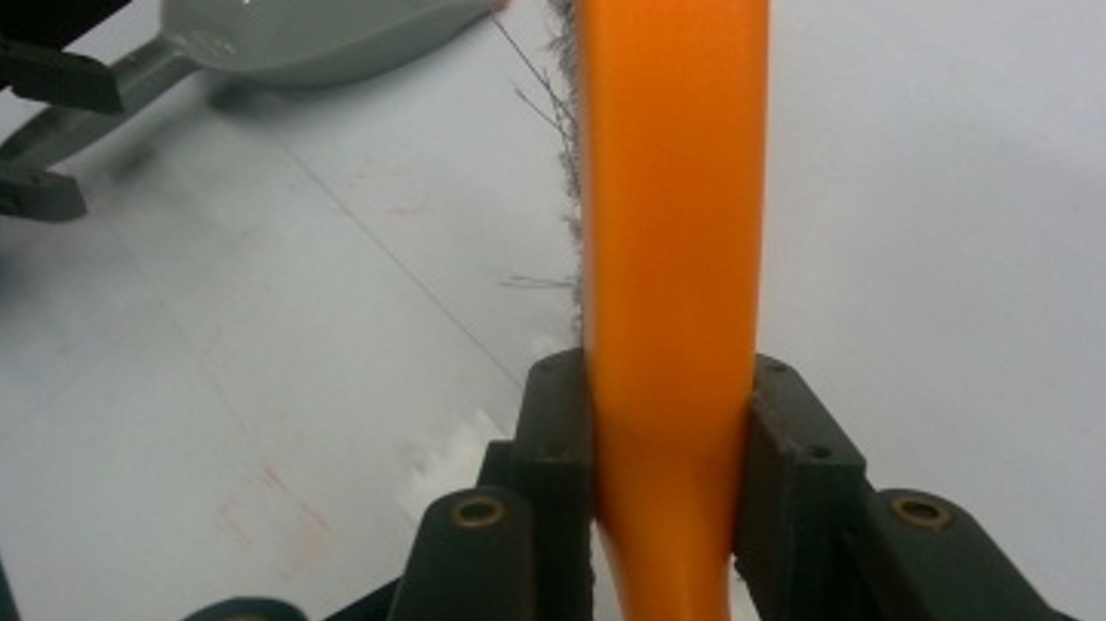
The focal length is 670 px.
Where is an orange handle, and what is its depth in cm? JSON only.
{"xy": [674, 53], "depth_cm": 7.8}
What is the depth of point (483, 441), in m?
0.24
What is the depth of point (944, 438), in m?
0.20
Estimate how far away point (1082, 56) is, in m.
0.25
